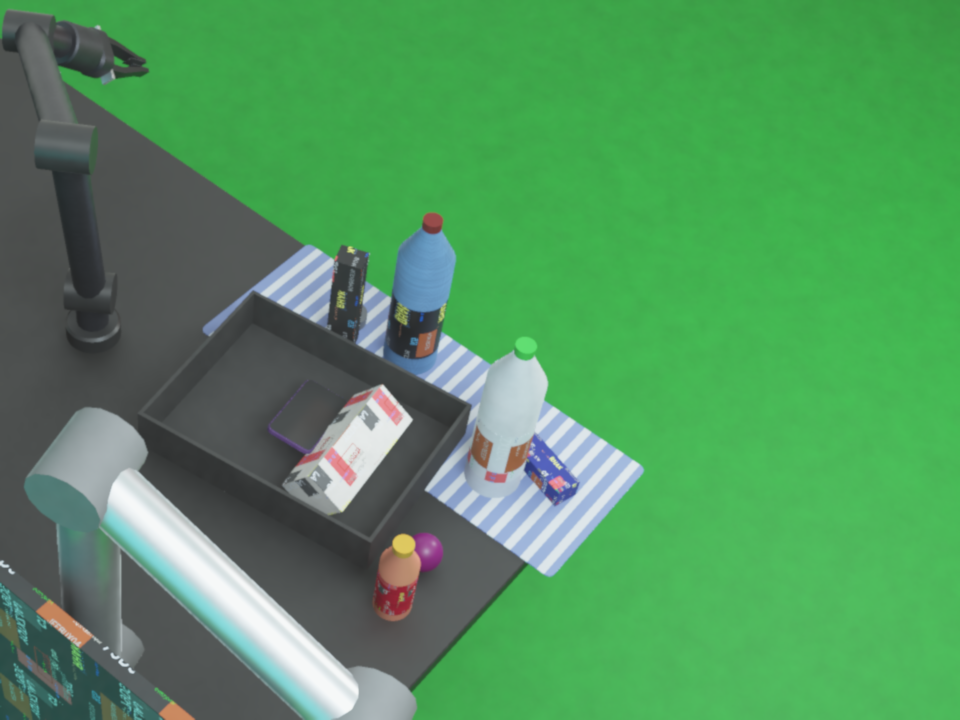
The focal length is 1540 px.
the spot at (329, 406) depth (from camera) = 2.36 m
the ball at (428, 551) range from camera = 2.20 m
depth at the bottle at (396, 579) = 2.10 m
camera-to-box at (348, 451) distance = 2.24 m
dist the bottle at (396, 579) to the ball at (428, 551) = 0.11 m
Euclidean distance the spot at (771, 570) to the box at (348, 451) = 1.30 m
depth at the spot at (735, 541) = 3.25 m
